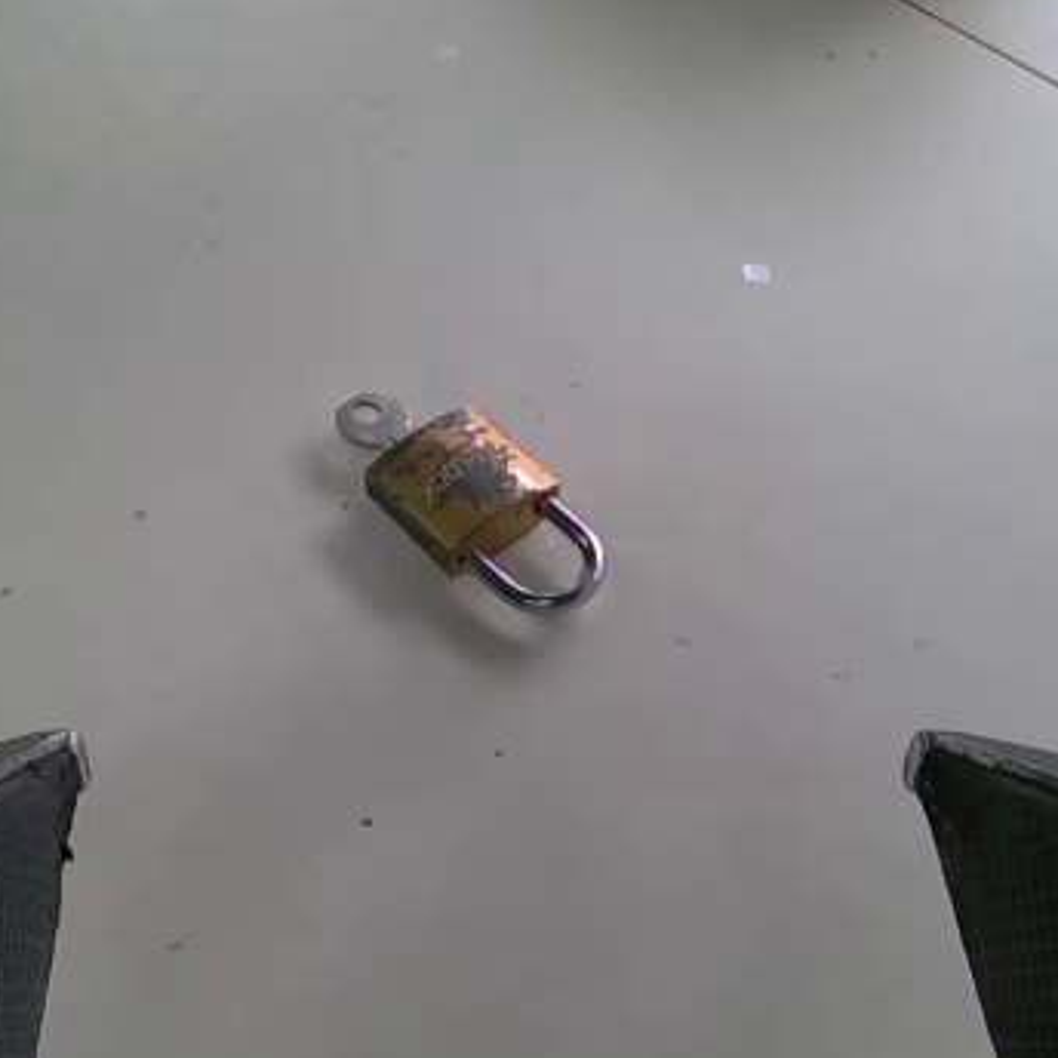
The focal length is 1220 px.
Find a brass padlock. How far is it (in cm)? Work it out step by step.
Position in the image: (453, 478)
Edges: (420, 546), (520, 446)
Size in pixels = √((520 − 420)² + (546 − 446)²) = 141 px
True size ≈ 2.3 cm
Depth = focal length × true size ÷ size in pixels = 1220 × 2.3 ÷ 141 = 19.9 cm
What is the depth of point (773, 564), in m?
0.195
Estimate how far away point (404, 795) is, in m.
0.172
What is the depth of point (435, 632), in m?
0.192
